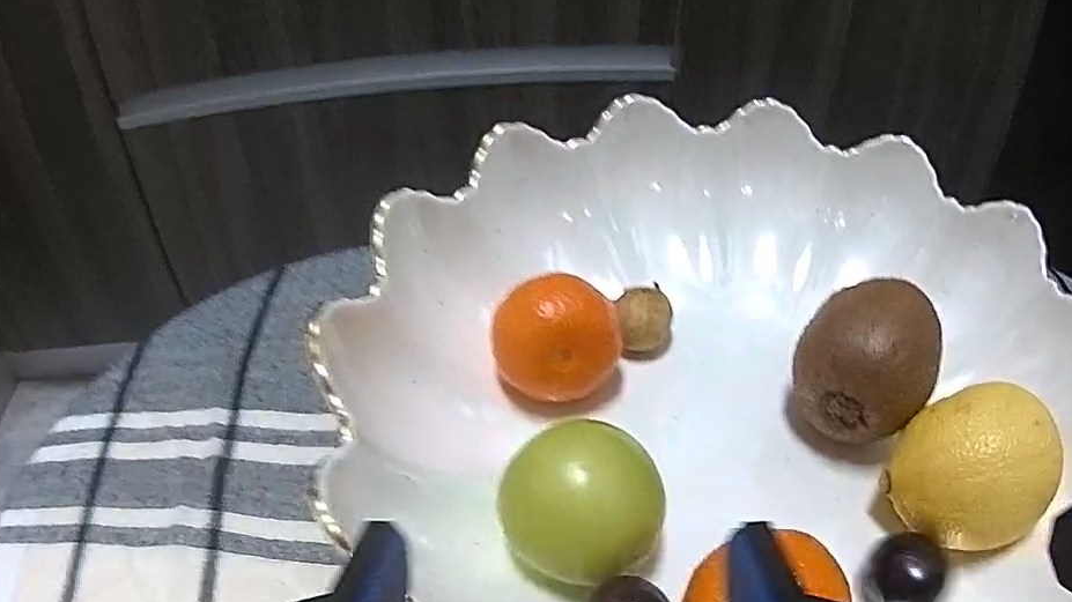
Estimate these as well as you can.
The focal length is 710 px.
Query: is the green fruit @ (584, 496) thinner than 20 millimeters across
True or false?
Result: false
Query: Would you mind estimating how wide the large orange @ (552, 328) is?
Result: 44 millimeters
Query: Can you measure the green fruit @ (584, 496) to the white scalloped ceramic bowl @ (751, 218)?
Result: 172 millimeters
